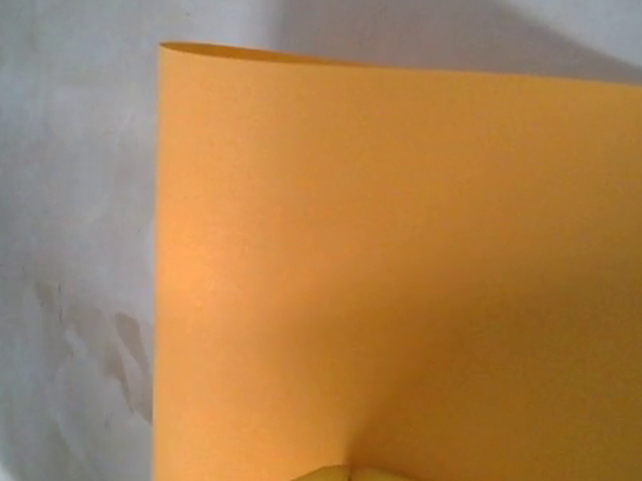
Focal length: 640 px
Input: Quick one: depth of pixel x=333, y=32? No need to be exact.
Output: 91mm.
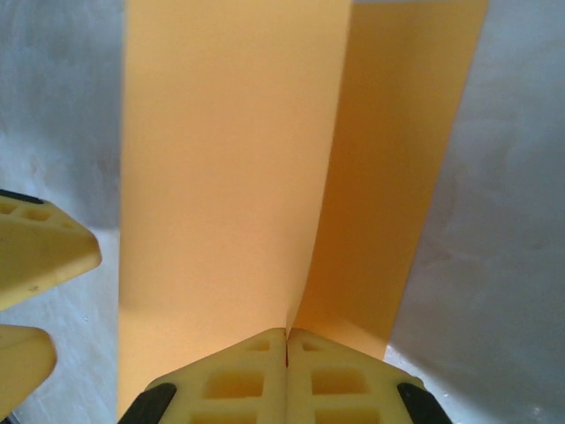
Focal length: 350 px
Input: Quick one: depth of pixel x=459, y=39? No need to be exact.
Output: 78mm.
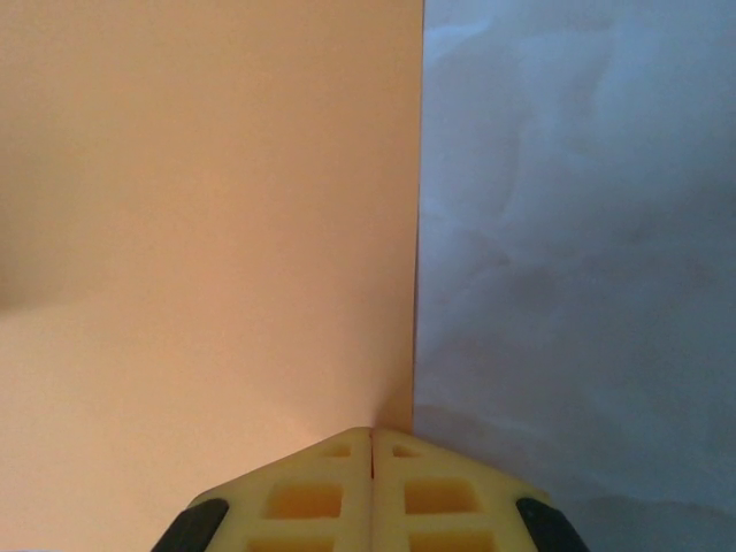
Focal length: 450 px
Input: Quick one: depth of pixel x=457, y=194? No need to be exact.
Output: 74mm.
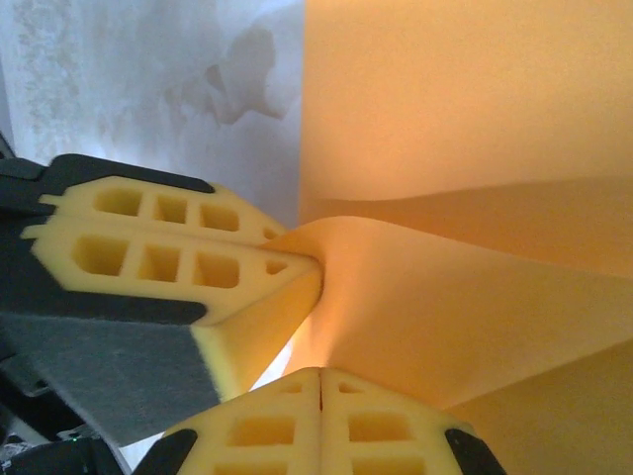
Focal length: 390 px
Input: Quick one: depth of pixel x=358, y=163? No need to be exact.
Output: 95mm.
